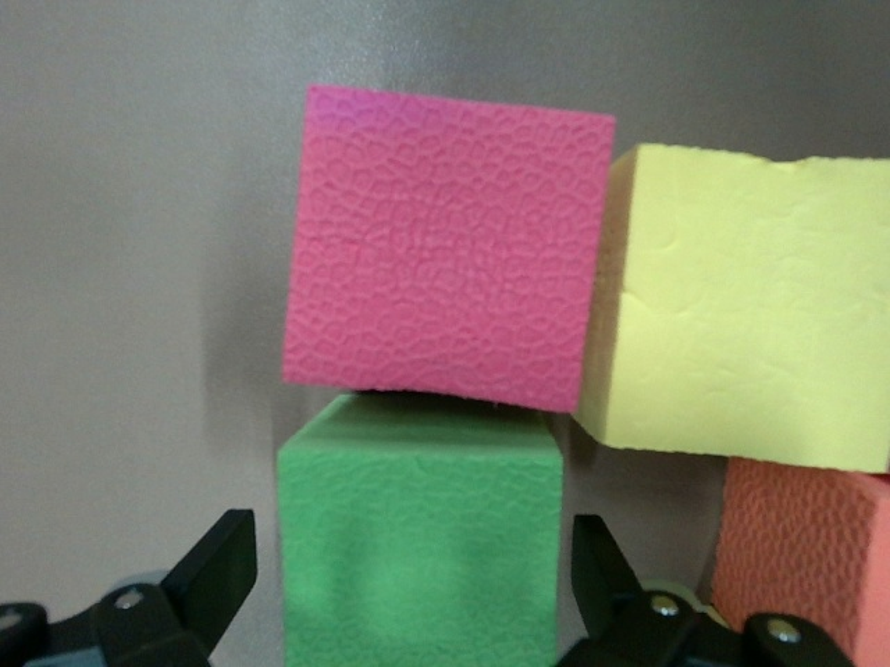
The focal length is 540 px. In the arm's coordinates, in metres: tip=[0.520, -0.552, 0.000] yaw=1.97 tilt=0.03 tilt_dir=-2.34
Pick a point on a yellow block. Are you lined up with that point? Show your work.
Yellow block: pixel (744, 307)
Going straight down, the gripper lands at: (415, 542)
Gap right in the image: about 0.072 m
Gap up in the image: about 0.070 m
Image right, in the arm's axes = (cos(yaw), sin(yaw)) = (cos(1.97), sin(1.97)) = (-0.389, 0.921)
Image up, in the arm's axes = (-sin(yaw), cos(yaw)) = (-0.921, -0.389)
Move = gap right * image right + gap up * image up = 0.072 * (-0.389, 0.921) + 0.070 * (-0.921, -0.389) = (-0.092, 0.039) m
Goal = tip + move = (0.520, -0.552) + (-0.092, 0.039) = (0.428, -0.513) m
Distance to move = sqrt((-0.092)^2 + 0.039^2) = 0.100 m
Lined up (within 0.02 m)? 0.100 >= 0.02, so no
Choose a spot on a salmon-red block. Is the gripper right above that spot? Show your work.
Salmon-red block: pixel (807, 557)
Going straight down, the gripper lands at: (415, 542)
Gap right in the image: about 0.097 m
Gap up in the image: about 0.009 m, ignoring height (the point only appears below the landing spot because of the viewpoint)
Image right, in the arm's axes = (cos(yaw), sin(yaw)) = (cos(1.97), sin(1.97)) = (-0.389, 0.921)
Image up, in the arm's axes = (-sin(yaw), cos(yaw)) = (-0.921, -0.389)
Move = gap right * image right + gap up * image up = 0.097 * (-0.389, 0.921) + 0.009 * (-0.921, -0.389) = (-0.046, 0.086) m
Goal = tip + move = (0.520, -0.552) + (-0.046, 0.086) = (0.474, -0.466) m
Distance to move = sqrt((-0.046)^2 + 0.086^2) = 0.098 m
Lined up (within 0.02 m)? 0.098 >= 0.02, so no
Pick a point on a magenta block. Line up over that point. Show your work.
Magenta block: pixel (448, 250)
Going straight down, the gripper lands at: (415, 542)
Gap right in the image: about 0.013 m
Gap up in the image: about 0.082 m
Image right, in the arm's axes = (cos(yaw), sin(yaw)) = (cos(1.97), sin(1.97)) = (-0.389, 0.921)
Image up, in the arm's axes = (-sin(yaw), cos(yaw)) = (-0.921, -0.389)
Move = gap right * image right + gap up * image up = 0.013 * (-0.389, 0.921) + 0.082 * (-0.921, -0.389) = (-0.081, -0.020) m
Goal = tip + move = (0.520, -0.552) + (-0.081, -0.020) = (0.439, -0.572) m
Distance to move = sqrt((-0.081)^2 + (-0.020)^2) = 0.083 m
Lined up to begin with (within 0.02 m)? 0.083 >= 0.02, so no
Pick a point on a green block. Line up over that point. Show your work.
Green block: pixel (420, 542)
Going straight down, the gripper lands at: (415, 542)
Gap right in the image: about 0.006 m
Gap up in the image: about 0.026 m
Image right, in the arm's axes = (cos(yaw), sin(yaw)) = (cos(1.97), sin(1.97)) = (-0.389, 0.921)
Image up, in the arm's axes = (-sin(yaw), cos(yaw)) = (-0.921, -0.389)
Move = gap right * image right + gap up * image up = 0.006 * (-0.389, 0.921) + 0.026 * (-0.921, -0.389) = (-0.026, -0.005) m
Goal = tip + move = (0.520, -0.552) + (-0.026, -0.005) = (0.494, -0.557) m
Distance to move = sqrt((-0.026)^2 + (-0.005)^2) = 0.026 m
Lined up to begin with (within 0.02 m)? 0.026 >= 0.02, so no
